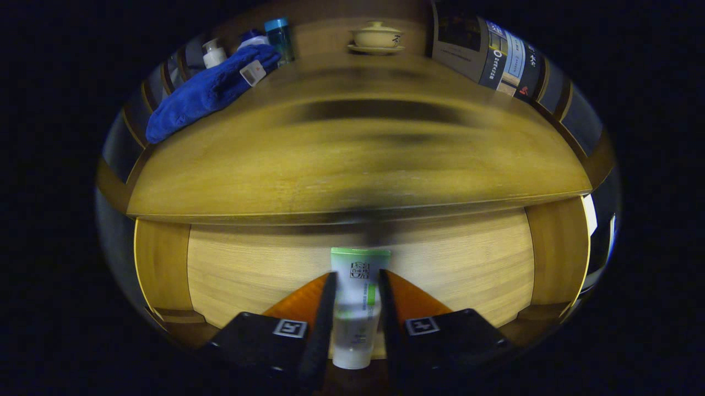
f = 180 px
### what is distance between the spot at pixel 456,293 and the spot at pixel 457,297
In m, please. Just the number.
0.006

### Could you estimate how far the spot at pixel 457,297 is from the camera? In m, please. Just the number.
0.147

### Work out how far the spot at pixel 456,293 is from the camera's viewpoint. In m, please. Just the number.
0.148

